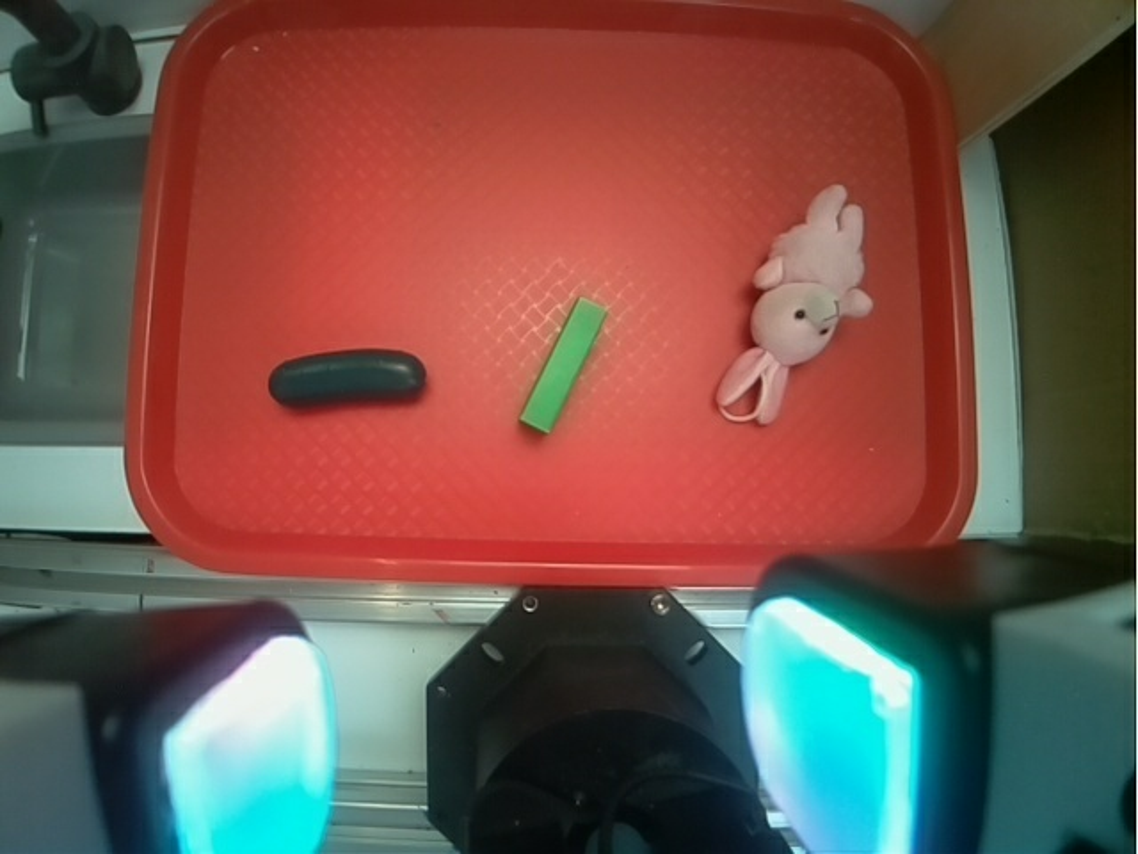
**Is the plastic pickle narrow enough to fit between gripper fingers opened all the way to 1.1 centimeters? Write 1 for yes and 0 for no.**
0

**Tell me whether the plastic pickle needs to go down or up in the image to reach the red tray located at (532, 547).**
down

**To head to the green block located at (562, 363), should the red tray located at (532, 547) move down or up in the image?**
up

